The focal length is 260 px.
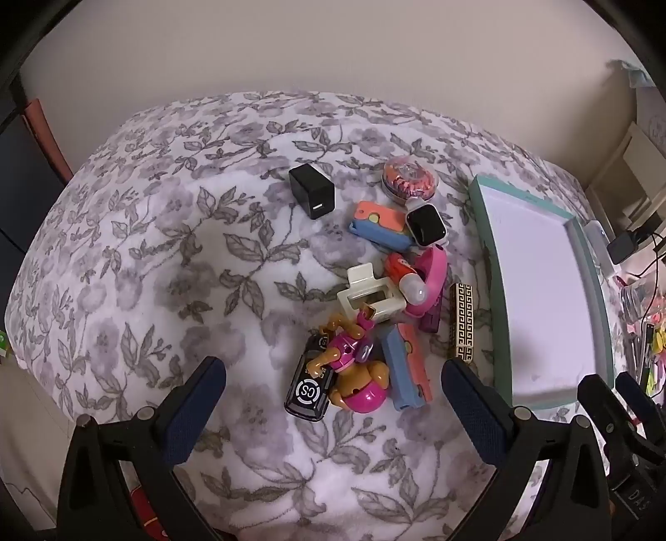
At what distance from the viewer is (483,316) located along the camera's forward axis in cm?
23.4

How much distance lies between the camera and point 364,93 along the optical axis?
424 millimetres

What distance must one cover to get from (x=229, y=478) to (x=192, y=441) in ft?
0.485

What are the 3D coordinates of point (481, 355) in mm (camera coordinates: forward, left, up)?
(217, -149, -68)

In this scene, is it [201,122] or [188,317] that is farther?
[201,122]

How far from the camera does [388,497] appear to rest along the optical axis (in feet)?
0.524

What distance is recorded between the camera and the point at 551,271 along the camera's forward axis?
260 mm

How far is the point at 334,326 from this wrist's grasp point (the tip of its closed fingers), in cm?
7.3

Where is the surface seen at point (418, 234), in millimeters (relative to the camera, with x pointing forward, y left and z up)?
(237, -84, 51)

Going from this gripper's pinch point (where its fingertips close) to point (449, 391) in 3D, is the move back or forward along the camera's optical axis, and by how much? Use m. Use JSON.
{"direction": "back", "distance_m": 0.031}

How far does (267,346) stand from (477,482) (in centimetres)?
24.3

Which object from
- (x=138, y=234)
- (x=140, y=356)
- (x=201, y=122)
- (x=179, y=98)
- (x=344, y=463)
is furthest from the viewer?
(x=179, y=98)

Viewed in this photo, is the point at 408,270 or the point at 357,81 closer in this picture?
the point at 408,270

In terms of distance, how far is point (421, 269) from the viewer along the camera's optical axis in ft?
0.707

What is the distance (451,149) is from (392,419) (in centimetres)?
40.8

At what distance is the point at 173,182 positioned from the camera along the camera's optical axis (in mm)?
307

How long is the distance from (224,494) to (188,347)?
143 millimetres

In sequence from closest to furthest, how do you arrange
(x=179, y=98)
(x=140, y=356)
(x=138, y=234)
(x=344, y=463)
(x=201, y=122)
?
(x=344, y=463) < (x=140, y=356) < (x=138, y=234) < (x=201, y=122) < (x=179, y=98)

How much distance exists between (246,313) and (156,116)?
62.5 centimetres

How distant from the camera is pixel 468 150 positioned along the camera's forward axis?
360mm

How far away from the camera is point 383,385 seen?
17.3 cm

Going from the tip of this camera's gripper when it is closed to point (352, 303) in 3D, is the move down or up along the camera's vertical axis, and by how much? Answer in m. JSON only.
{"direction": "up", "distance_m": 0.021}

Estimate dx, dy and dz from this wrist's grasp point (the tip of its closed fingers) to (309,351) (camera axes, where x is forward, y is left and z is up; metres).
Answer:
(0.071, 0.017, -0.017)

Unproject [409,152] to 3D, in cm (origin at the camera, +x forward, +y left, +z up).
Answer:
(33.9, -11.7, 20.3)

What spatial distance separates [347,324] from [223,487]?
184 millimetres

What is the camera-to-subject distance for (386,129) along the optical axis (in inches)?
13.87
